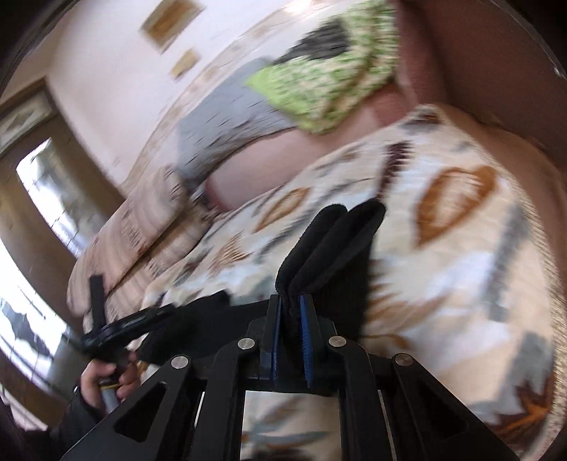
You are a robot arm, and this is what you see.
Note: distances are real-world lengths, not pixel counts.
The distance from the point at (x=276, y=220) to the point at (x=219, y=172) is 0.450 m.
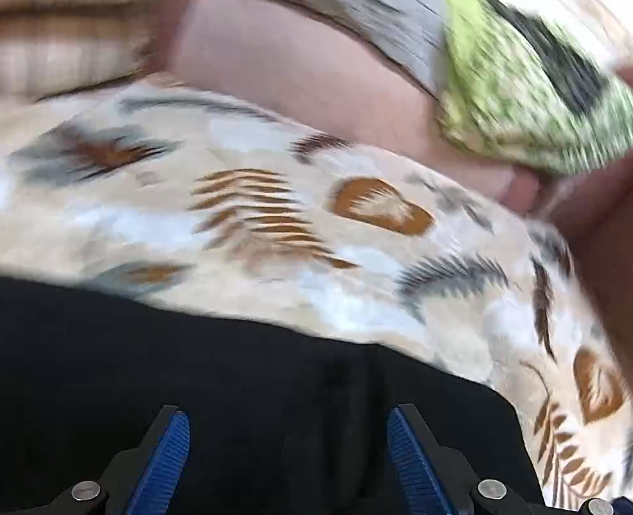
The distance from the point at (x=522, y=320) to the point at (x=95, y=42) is 0.600 m.
